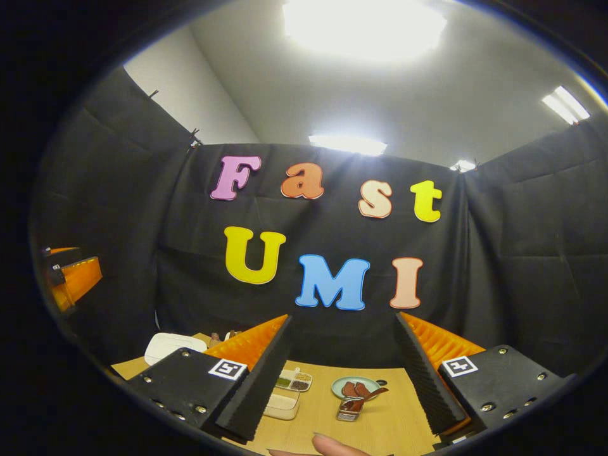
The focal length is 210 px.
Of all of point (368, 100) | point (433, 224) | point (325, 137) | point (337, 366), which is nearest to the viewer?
point (337, 366)

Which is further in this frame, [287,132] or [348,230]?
[287,132]

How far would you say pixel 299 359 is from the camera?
868 mm

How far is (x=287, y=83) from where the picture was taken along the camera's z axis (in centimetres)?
196.2

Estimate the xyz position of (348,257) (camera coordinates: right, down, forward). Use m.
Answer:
(0.217, 0.165, 0.975)

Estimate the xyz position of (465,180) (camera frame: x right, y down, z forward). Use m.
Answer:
(0.985, -0.355, 0.941)

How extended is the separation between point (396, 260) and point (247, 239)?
76.3 centimetres

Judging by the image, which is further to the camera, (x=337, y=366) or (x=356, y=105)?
(x=356, y=105)

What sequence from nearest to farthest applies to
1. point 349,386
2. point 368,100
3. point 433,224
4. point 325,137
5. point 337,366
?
point 349,386
point 337,366
point 433,224
point 368,100
point 325,137

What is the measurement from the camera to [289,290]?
96.3cm

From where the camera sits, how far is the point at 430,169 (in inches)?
41.89

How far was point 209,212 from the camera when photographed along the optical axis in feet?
3.414

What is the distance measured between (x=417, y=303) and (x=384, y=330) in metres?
0.234

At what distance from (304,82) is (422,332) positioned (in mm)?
2774

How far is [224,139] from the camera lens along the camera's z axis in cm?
261.5

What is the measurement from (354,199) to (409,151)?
2673mm

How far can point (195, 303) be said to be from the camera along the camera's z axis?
0.948 meters

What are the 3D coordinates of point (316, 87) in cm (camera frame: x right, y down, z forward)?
(5.0, -198.3, 197.7)

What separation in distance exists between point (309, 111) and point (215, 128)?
1.353m

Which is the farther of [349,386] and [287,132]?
[287,132]

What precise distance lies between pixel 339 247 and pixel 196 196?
0.888 meters

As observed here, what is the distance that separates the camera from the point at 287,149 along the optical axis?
44.98 inches

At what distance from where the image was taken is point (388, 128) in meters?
2.488
